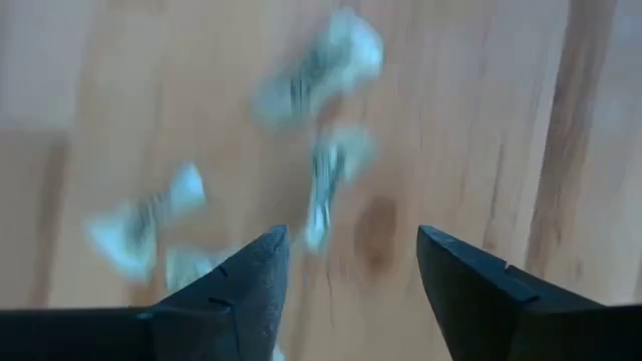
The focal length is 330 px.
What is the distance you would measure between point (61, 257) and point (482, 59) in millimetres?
220

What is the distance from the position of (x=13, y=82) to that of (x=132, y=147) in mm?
75

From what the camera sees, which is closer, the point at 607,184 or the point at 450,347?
the point at 450,347

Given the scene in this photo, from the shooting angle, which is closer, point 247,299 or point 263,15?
point 247,299

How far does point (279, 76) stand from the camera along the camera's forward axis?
14.9 centimetres

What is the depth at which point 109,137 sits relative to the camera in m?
0.159

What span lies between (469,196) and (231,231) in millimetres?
108

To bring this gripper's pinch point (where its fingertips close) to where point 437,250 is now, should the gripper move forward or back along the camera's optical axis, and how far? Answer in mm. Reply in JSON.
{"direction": "back", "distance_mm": 20}

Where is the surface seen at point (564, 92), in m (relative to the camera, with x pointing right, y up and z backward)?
(0.102, 0.038, -0.137)

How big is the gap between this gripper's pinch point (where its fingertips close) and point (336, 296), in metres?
0.050

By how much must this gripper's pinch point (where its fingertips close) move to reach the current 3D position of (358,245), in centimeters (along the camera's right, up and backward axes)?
(0.5, -1.0, -3.7)

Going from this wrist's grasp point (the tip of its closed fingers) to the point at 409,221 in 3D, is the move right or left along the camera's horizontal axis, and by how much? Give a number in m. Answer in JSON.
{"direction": "right", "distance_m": 0.027}

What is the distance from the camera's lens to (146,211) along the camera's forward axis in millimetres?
156

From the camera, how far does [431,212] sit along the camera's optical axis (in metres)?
0.143

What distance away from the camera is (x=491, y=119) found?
0.140 metres

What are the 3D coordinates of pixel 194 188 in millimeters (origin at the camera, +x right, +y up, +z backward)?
(-61, -3, -153)

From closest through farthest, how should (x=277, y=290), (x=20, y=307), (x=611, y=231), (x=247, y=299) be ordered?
1. (x=247, y=299)
2. (x=277, y=290)
3. (x=611, y=231)
4. (x=20, y=307)

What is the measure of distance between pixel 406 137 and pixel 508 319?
9.4 cm

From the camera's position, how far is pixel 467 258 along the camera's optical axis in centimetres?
7.9

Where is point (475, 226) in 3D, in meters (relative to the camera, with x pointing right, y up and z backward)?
(0.066, -0.019, -0.141)

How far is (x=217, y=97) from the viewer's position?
153 mm

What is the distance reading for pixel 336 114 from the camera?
14.7cm

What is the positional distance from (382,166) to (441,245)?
0.062 m

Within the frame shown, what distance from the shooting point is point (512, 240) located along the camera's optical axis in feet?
0.456

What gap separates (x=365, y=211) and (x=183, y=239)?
8.7cm

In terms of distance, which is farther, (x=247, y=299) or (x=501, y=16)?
(x=501, y=16)

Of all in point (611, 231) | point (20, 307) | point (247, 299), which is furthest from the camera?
point (20, 307)
